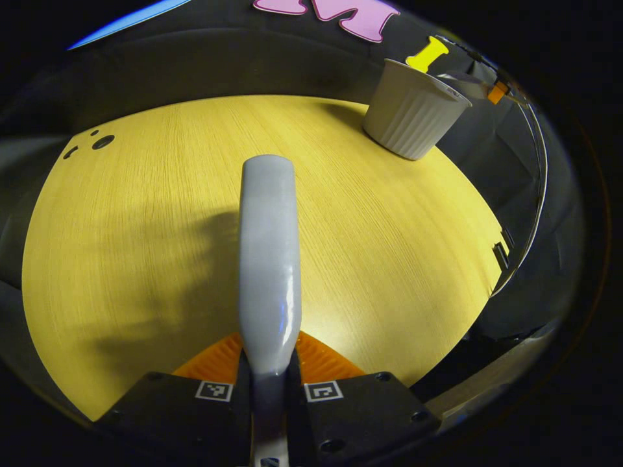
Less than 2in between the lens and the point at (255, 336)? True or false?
false
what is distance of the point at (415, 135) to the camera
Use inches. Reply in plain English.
The point at (415, 135) appears at a camera distance of 15.0in.
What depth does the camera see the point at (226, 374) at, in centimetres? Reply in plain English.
Relative to the camera, the point at (226, 374) sits at a depth of 7.3cm.
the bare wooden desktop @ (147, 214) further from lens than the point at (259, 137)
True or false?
false
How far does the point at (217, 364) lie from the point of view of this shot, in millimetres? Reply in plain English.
Relative to the camera, the point at (217, 364) sits at a depth of 80mm.
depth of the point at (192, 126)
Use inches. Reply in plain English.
Measured from the camera, the point at (192, 126) is 11.6in away.
